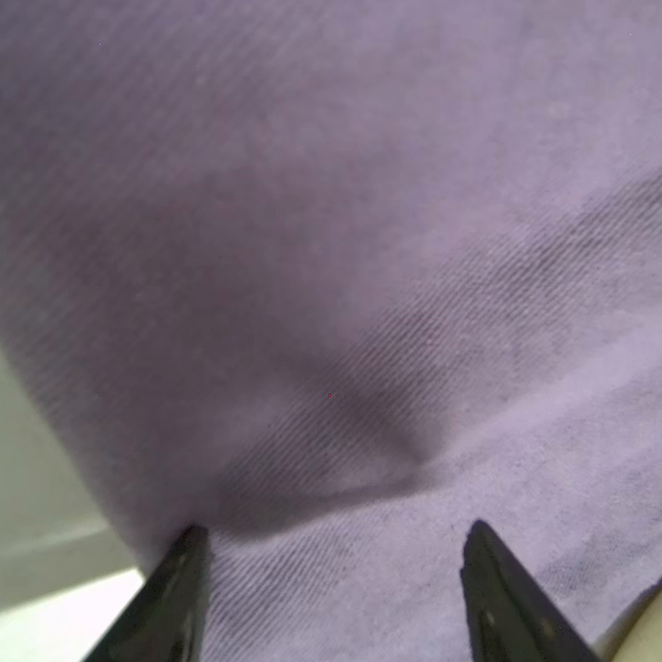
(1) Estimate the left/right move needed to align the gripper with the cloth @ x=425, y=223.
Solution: right by 0.017 metres
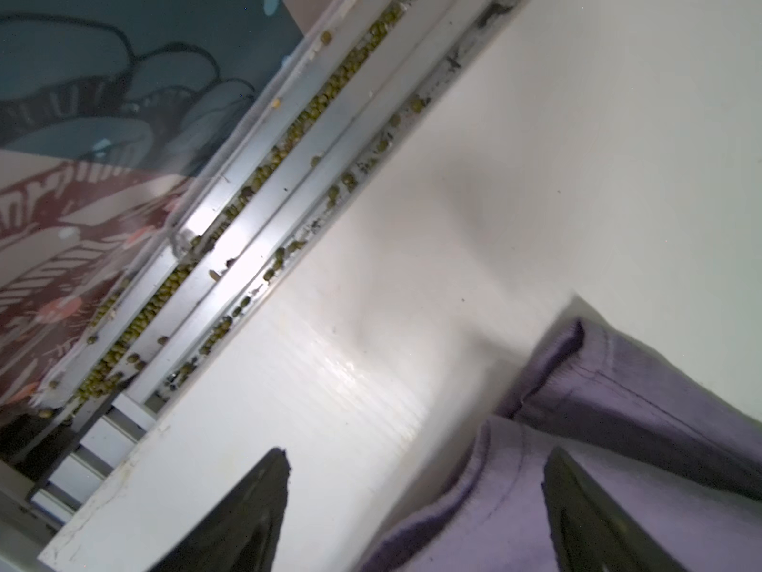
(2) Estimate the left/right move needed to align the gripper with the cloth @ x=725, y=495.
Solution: right by 0.138 metres
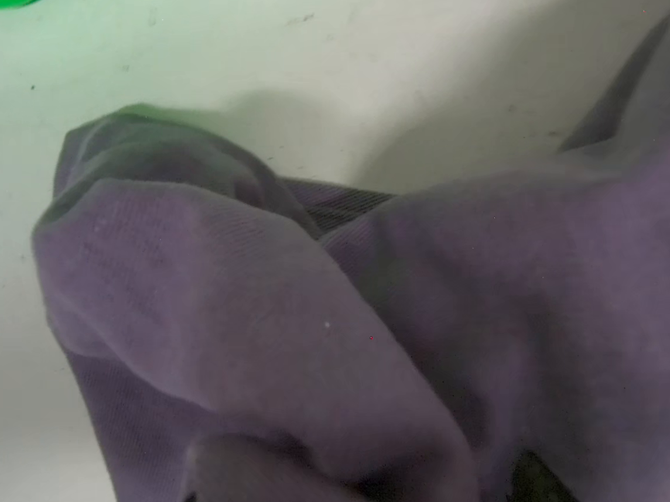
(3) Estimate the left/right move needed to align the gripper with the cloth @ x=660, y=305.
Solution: right by 0.061 metres
